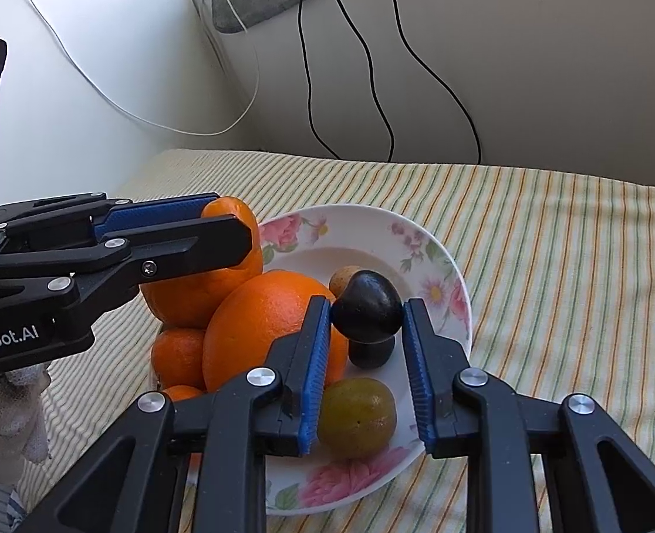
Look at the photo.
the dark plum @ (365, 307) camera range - 11.8 cm
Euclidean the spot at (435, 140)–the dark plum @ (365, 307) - 38.3 cm
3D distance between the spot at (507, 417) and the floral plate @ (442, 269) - 11.2 cm
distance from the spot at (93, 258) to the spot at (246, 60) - 52.0 cm
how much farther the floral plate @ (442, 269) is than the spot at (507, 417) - 10.5 cm
